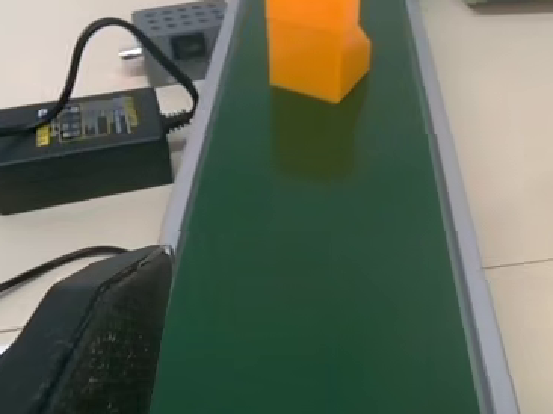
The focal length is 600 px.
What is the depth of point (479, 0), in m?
0.46
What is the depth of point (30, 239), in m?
0.28
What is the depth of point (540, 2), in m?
0.47
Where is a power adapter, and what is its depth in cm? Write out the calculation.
Pixel: (105, 147)
Endpoints: (64, 109), (82, 200)
Span in pixels = √((82 − 64)² + (200 − 109)²) = 93 px
Physical span ≈ 4.8 cm
Depth = focal length × physical span / span in pixels = 600 × 4.8 / 93 = 31.0 cm
